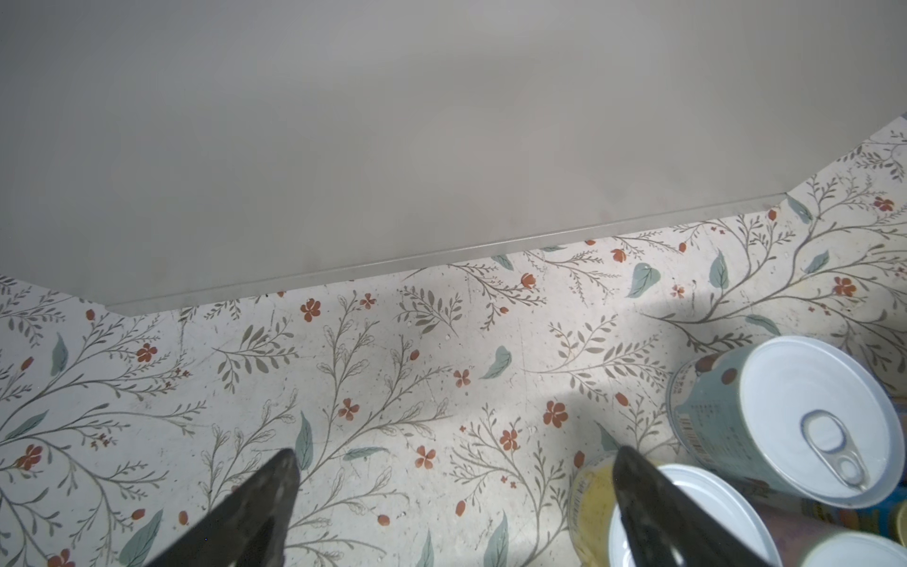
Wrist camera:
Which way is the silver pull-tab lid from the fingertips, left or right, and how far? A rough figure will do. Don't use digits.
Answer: Right: nineteen centimetres.
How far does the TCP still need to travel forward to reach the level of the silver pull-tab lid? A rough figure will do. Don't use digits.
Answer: Five centimetres.
